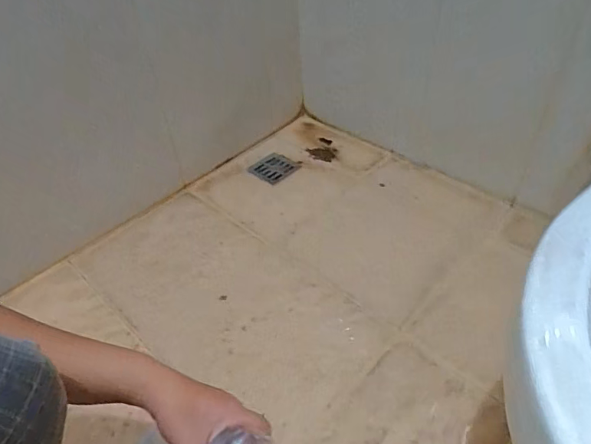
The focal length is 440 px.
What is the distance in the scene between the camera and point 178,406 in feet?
1.310

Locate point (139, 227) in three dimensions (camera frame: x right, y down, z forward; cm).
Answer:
(-33.6, 1.1, 93.6)

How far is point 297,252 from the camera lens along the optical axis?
2.860ft

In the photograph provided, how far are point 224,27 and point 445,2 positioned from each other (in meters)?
0.558

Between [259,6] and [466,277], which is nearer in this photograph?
[466,277]

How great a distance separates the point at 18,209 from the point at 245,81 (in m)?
0.703

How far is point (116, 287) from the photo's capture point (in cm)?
81.6

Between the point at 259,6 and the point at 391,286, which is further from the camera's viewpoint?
the point at 259,6

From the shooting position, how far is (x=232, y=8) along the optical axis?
101.4cm

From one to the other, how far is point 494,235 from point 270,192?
0.480 metres

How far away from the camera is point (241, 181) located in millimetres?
1044

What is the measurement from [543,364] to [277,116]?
123.4 cm

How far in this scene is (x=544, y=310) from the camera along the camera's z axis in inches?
11.54

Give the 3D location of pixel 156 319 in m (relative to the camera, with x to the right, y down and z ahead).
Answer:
(-0.244, 0.171, 0.767)

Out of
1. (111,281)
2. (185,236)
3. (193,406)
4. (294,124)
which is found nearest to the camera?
(193,406)

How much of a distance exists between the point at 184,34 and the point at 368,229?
28.32 inches

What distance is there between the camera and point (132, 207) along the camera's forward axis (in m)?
1.140

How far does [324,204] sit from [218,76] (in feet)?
2.024

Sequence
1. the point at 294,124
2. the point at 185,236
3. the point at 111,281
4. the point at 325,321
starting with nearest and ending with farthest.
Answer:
the point at 325,321 < the point at 111,281 < the point at 185,236 < the point at 294,124

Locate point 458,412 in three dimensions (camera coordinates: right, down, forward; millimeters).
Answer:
(230, 271, 628)

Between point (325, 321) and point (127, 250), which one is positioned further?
point (127, 250)

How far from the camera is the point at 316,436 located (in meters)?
0.609

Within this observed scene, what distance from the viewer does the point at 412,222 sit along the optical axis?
0.920 metres
